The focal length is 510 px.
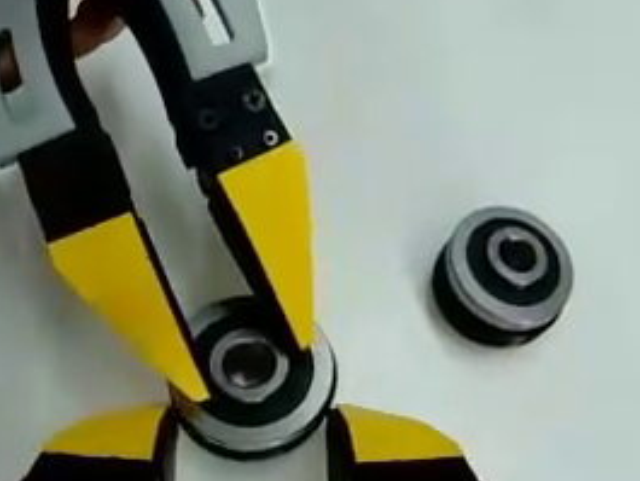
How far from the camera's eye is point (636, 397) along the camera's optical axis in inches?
5.52

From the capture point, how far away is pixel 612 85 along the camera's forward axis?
0.778 ft

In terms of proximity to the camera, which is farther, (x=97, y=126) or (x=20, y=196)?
(x=20, y=196)

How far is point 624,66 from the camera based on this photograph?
25.1 cm

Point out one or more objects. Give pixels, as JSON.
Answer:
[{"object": "rubber ring", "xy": [291, 392]}]

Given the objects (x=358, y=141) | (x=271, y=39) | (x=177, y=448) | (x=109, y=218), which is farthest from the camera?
(x=271, y=39)

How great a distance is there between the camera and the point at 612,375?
145 mm

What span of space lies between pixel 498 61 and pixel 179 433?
221mm

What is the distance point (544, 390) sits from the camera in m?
0.142

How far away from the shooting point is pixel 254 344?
0.410ft

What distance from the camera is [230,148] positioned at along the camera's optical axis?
11.2 cm

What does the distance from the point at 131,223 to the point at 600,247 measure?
163 mm

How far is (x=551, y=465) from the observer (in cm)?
12.9

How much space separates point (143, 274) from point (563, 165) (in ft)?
0.567

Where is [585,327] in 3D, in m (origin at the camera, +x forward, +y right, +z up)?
(0.155, 0.089, -0.032)

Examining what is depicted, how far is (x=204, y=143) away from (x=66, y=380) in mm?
82

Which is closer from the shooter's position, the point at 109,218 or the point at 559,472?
the point at 109,218

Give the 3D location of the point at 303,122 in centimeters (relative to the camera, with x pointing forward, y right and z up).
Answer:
(20.3, -0.7, 4.7)
